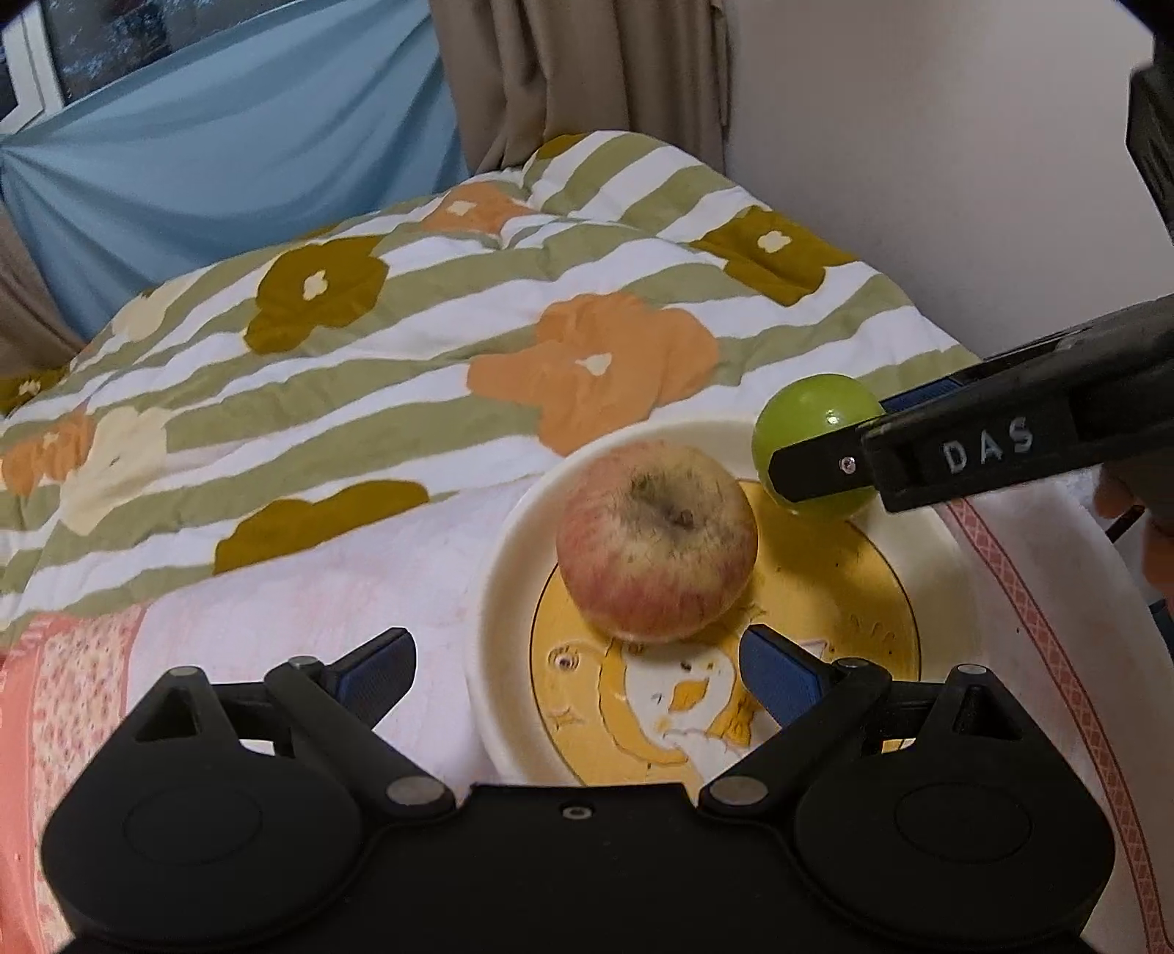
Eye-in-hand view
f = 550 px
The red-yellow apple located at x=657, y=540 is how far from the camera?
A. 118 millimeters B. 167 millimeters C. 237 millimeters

B.

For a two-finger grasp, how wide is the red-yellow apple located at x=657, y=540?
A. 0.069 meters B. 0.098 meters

A.

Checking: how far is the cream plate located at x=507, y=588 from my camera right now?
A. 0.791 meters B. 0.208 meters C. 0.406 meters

B.

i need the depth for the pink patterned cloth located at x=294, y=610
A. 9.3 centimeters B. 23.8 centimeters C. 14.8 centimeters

B.

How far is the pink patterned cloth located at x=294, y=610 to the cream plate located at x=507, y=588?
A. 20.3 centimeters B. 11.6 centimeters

B.

